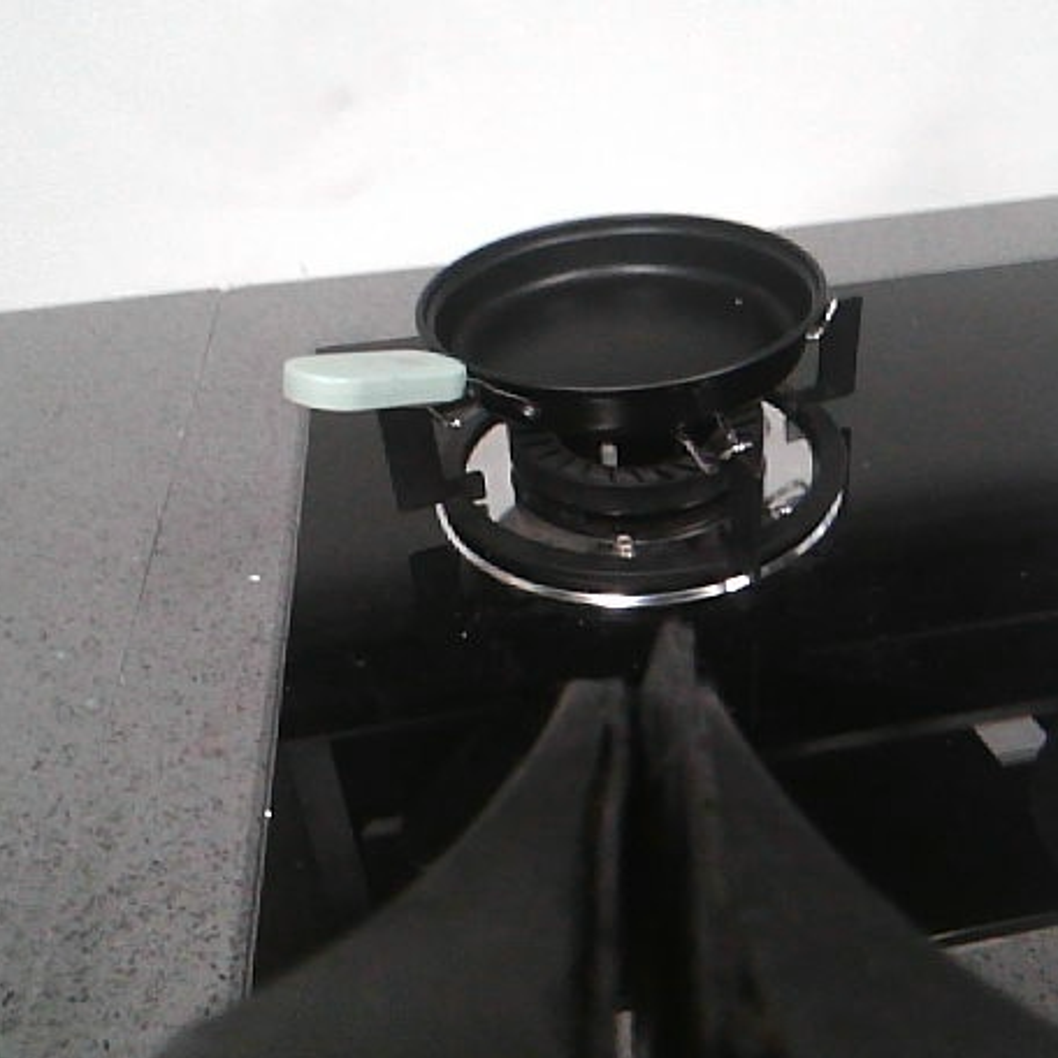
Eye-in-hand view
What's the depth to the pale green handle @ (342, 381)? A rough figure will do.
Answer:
34cm
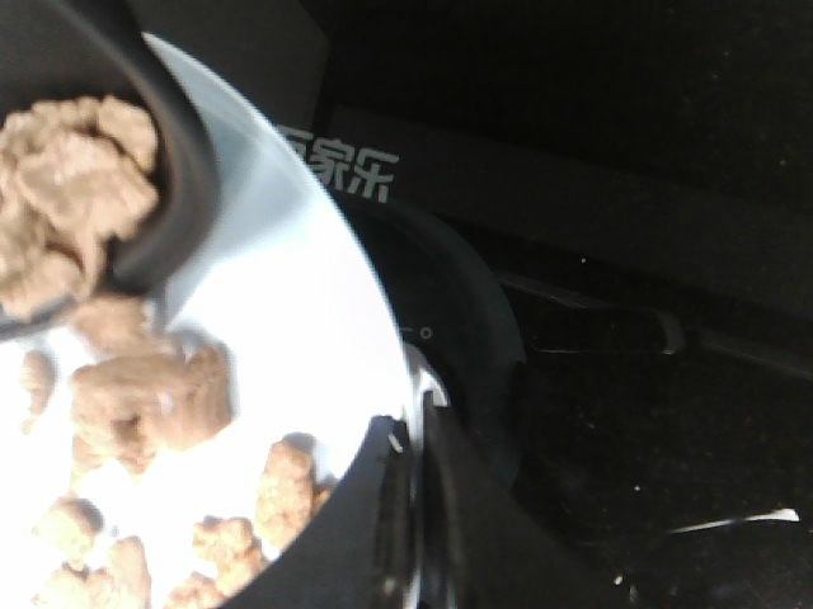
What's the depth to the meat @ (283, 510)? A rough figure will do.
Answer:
14cm
